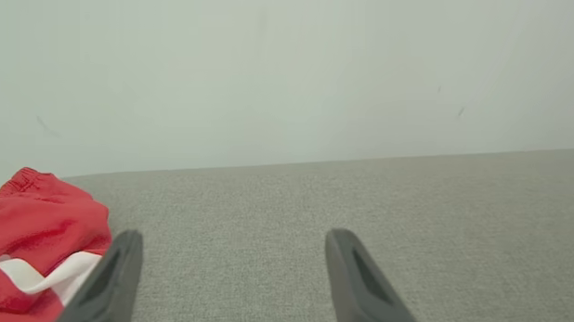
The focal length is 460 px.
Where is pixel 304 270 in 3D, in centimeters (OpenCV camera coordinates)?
(1.2, 7.3, 29.5)

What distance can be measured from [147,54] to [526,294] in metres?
0.504

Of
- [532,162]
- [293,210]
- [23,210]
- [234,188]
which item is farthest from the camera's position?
[532,162]

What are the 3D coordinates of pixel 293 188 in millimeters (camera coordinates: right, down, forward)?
(6, 26, 414)

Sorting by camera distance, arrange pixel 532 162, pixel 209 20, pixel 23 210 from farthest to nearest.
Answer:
pixel 209 20 → pixel 532 162 → pixel 23 210

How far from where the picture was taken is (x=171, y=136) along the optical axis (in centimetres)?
63.0

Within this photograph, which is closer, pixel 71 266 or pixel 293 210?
pixel 71 266

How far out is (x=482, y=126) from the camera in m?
0.669

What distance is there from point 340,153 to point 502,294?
40.1 centimetres

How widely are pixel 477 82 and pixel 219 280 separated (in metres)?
0.497

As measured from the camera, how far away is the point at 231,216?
0.369 meters

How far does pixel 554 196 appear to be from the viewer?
1.287ft

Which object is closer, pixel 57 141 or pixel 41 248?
pixel 41 248

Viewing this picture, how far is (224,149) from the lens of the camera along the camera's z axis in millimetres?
643

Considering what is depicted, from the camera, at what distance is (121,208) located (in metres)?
0.396

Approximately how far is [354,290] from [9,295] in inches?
9.21

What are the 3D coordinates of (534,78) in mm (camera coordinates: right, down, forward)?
(323, -105, 652)

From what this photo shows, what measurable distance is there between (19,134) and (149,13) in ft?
0.826

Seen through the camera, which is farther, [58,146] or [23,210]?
[58,146]

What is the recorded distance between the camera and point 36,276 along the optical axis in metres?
0.253

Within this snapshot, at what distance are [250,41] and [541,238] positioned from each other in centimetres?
40.9

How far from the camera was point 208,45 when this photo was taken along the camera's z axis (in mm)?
597

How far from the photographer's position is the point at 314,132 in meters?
0.648
